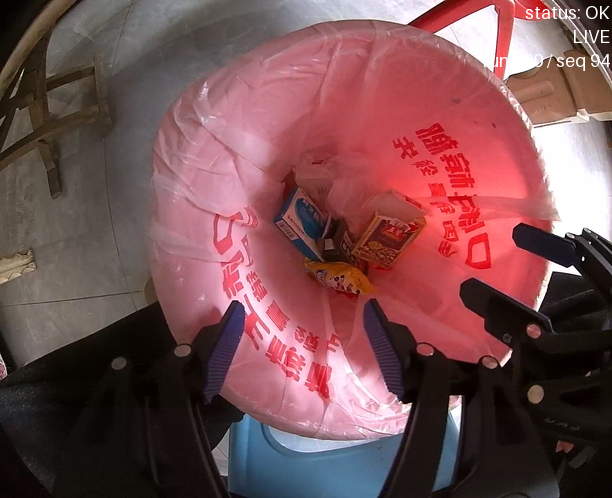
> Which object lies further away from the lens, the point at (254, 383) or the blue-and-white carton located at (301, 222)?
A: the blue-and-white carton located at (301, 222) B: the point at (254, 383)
A: the blue-and-white carton located at (301, 222)
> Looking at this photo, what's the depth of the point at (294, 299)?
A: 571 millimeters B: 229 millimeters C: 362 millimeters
B: 229 millimeters
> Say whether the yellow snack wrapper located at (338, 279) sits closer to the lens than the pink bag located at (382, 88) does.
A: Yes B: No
B: No
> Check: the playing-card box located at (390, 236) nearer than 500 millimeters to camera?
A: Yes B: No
A: Yes
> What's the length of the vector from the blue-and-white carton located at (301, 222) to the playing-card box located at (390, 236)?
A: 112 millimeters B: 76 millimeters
A: 112 millimeters
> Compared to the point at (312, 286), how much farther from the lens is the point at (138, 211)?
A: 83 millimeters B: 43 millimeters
A: 83 millimeters
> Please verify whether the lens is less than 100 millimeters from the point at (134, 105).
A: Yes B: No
B: No
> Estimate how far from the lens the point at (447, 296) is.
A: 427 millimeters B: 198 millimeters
B: 198 millimeters
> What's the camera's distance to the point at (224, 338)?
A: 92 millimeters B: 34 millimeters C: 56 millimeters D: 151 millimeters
A: 92 millimeters
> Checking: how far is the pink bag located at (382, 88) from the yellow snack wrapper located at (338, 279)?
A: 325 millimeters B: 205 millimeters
B: 205 millimeters
